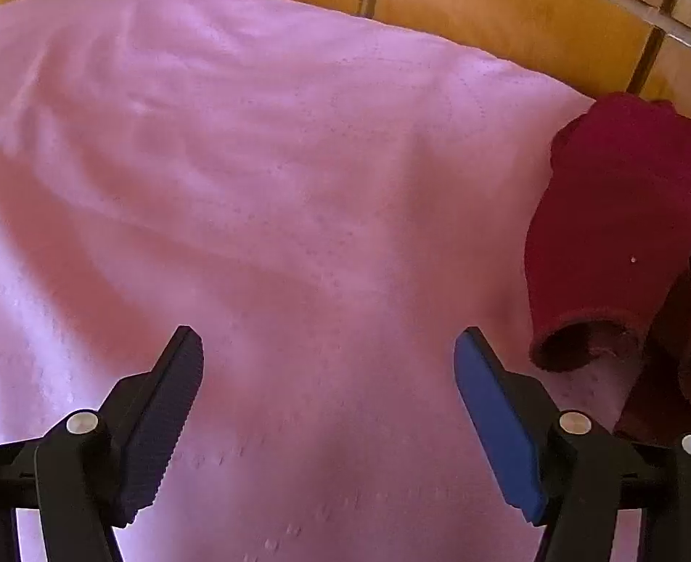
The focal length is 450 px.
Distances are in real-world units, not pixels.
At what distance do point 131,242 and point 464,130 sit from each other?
0.259 meters

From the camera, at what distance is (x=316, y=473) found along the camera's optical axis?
15.4 cm

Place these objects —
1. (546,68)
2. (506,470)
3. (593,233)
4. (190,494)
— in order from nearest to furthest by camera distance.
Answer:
(506,470) → (190,494) → (593,233) → (546,68)

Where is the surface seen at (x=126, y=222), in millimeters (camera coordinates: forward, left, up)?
(217, 117, 29)

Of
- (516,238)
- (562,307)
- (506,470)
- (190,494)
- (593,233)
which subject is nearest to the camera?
(506,470)

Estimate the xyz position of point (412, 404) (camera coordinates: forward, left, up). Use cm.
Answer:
(17.8, -2.7, -5.1)

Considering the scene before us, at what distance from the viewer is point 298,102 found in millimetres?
323

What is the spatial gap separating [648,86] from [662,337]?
45.7 centimetres

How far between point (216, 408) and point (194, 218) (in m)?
0.109

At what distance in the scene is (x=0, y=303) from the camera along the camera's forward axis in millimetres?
166

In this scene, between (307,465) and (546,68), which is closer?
(307,465)

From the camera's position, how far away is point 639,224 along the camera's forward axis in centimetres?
18.4

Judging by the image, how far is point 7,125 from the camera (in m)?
0.250

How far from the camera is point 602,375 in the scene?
19.4cm

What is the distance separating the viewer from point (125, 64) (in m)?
0.328

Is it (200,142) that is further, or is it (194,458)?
(200,142)

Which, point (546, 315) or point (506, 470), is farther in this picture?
point (546, 315)

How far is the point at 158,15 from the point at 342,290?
1.316 ft

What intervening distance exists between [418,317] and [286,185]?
0.367 feet

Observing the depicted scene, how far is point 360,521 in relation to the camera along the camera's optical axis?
0.144 metres

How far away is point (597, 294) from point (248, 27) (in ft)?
1.379

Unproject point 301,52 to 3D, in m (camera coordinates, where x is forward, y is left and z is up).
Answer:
(0.382, 0.041, 0.215)

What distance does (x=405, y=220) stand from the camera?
0.823 feet
